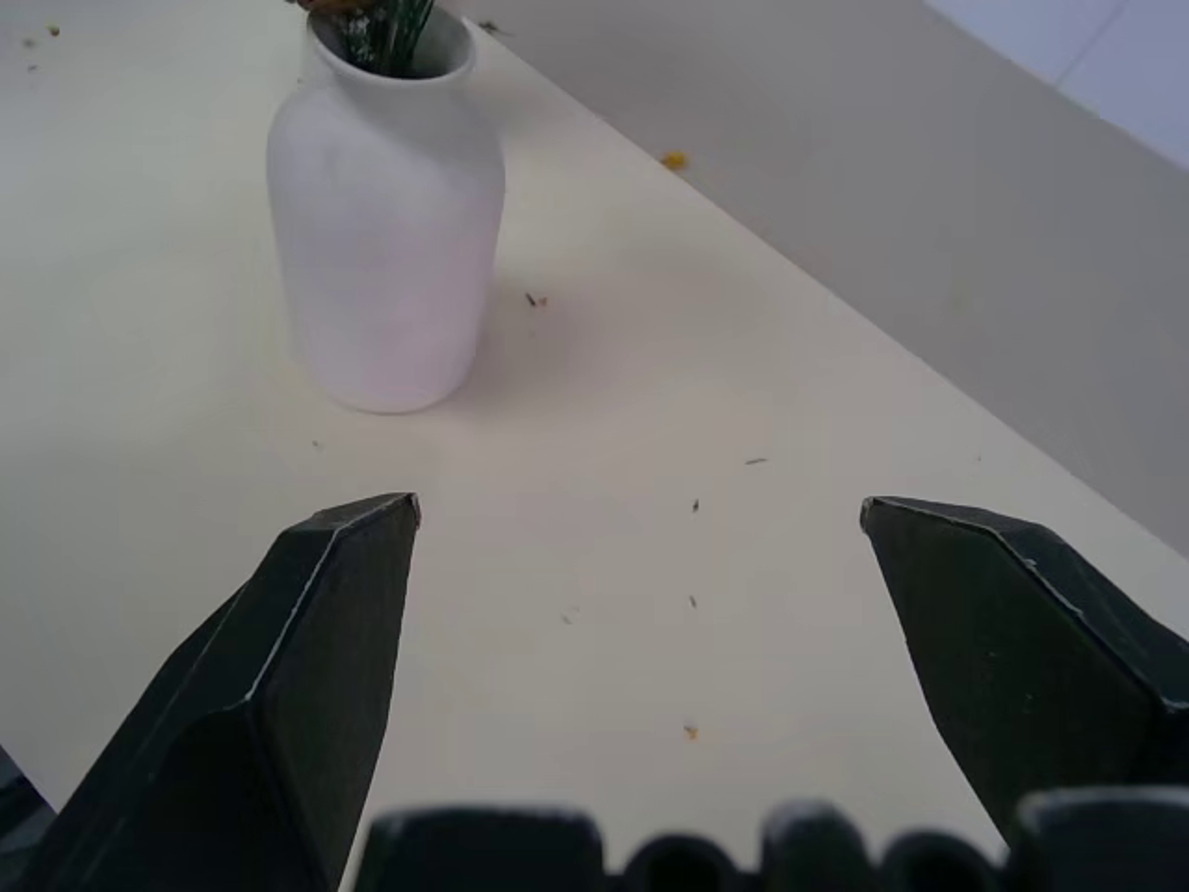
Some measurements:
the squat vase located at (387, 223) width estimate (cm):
8
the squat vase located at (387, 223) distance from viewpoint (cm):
23
